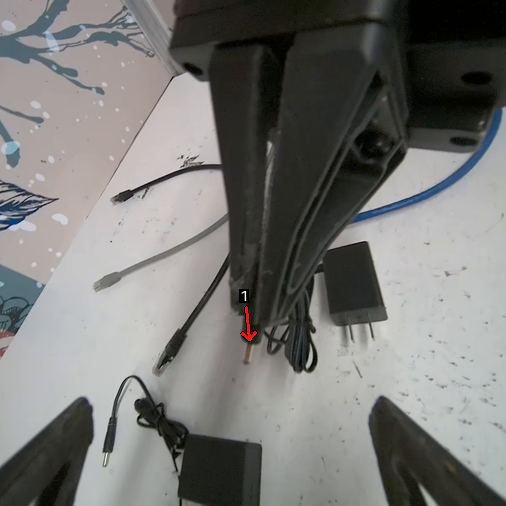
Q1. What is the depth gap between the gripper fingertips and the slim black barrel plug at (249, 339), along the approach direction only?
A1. 1.6 cm

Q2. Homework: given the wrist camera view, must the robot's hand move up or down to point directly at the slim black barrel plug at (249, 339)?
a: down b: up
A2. b: up

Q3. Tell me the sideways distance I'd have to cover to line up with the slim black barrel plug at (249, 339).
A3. Right 0.9 cm

